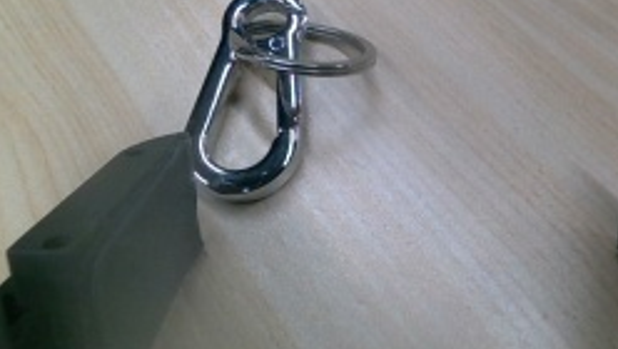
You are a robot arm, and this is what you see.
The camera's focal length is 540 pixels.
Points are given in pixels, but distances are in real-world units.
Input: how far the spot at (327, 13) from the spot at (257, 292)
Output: About 6.6 centimeters apart.
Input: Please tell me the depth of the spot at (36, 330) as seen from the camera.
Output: It's about 6.5 centimeters away.
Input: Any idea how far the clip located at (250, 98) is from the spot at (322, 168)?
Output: roughly 2.3 centimeters
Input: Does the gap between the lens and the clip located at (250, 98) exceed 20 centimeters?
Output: nope
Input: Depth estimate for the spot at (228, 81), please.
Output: 11.6 centimeters from the camera.
